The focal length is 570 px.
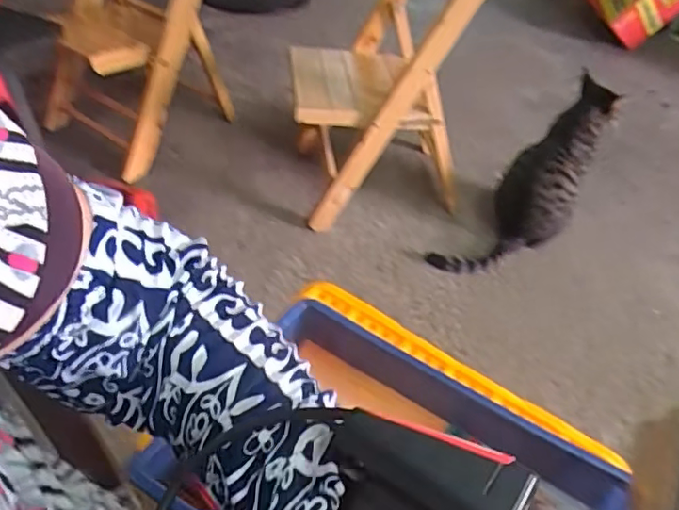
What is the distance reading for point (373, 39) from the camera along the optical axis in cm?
130.2

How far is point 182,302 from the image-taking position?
27.2 centimetres

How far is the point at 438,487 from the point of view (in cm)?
18.8

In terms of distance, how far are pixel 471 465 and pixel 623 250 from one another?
121.3 centimetres

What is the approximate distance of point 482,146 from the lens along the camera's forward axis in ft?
4.973

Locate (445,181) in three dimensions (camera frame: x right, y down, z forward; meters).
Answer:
(0.266, -0.180, 1.415)

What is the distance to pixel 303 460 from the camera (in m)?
0.224

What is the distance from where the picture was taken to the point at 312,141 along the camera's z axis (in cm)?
150.1

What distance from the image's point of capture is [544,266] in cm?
119.2

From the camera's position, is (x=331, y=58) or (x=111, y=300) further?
(x=331, y=58)

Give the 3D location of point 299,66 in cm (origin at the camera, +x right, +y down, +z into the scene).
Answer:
(-8.2, -38.6, 119.4)

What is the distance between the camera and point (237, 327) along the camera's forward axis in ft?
0.905

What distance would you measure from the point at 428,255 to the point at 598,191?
481 mm

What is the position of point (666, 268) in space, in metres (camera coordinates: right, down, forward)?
(0.724, 0.031, 1.234)

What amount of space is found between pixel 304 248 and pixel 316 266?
0.189 ft

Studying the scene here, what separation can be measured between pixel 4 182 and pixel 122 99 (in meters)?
1.452

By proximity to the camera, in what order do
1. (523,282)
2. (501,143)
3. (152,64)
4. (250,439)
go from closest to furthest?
(250,439), (523,282), (152,64), (501,143)

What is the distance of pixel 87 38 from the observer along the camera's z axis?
4.817ft

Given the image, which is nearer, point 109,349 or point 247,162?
point 109,349

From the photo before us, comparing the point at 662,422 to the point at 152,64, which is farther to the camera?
the point at 152,64

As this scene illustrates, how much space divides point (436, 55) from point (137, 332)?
2.926ft

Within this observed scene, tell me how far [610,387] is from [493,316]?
24.7 cm

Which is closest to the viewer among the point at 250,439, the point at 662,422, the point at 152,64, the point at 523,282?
the point at 250,439
